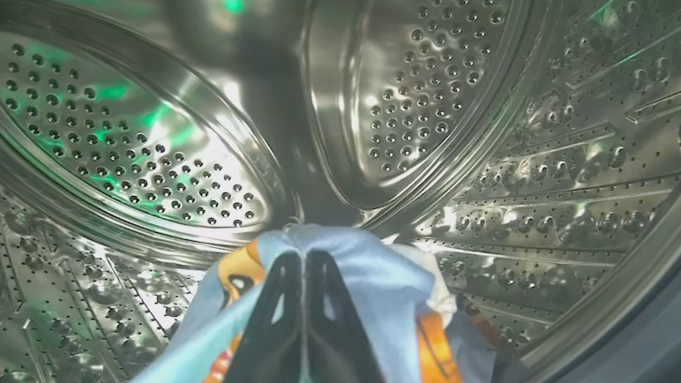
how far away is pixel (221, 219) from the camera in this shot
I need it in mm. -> Roughly 457 mm
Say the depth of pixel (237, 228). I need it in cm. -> Roughly 46.2 cm
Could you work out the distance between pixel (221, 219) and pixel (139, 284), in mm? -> Roughly 103 mm
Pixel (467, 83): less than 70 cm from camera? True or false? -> True
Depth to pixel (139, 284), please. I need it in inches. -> Roughly 16.0 in
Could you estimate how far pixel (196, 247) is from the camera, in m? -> Roughly 0.458 m
